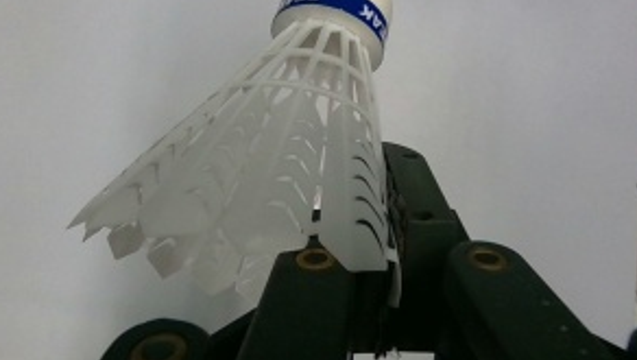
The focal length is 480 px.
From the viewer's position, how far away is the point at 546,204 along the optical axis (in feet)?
0.819

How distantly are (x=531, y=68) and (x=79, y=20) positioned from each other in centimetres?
25.9

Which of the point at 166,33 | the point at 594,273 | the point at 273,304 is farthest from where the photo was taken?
the point at 166,33

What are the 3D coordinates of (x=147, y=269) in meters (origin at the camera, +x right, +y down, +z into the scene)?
(-0.091, 0.048, 0.255)

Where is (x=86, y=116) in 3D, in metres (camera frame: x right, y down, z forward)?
(-0.130, -0.036, 0.267)

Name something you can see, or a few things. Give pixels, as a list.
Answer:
- shuttlecock (289, 158)

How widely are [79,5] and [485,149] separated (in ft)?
0.808

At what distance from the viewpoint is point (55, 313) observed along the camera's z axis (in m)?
0.254

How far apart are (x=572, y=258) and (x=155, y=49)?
0.838 feet

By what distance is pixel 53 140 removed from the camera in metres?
0.266

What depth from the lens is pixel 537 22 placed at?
0.262 m

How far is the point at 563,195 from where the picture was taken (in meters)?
0.250

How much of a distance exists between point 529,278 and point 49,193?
0.264 meters

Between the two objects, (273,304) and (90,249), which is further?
(90,249)

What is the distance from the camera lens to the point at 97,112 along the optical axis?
0.267 m

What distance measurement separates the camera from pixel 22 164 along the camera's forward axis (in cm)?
26.5

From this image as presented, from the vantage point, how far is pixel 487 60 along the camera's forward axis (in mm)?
260

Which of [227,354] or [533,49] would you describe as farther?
[533,49]
